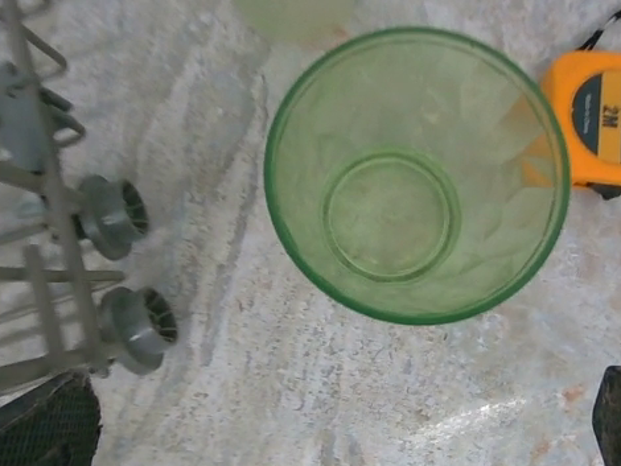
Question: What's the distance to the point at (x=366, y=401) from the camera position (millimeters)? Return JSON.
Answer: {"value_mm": 220}

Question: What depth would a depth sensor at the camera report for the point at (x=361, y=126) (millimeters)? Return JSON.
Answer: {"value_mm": 210}

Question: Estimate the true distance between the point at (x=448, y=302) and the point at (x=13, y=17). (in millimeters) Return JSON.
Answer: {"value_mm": 161}

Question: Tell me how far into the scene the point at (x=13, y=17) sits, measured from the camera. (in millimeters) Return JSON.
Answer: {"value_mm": 164}

